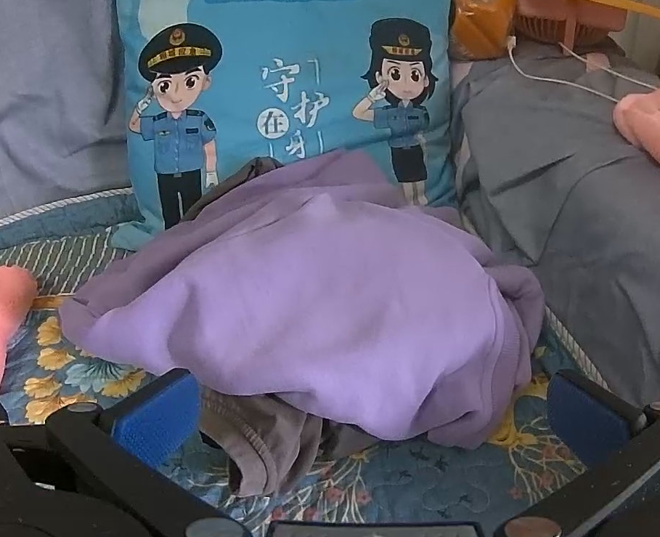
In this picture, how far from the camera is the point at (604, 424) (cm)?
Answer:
around 9.4cm
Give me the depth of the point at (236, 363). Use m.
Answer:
around 0.339m
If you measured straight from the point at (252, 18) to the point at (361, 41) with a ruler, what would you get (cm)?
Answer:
around 12.9cm
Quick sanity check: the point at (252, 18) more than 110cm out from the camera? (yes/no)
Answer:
no
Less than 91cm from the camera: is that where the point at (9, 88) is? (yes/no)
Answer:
yes
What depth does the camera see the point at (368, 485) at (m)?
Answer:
around 0.375m
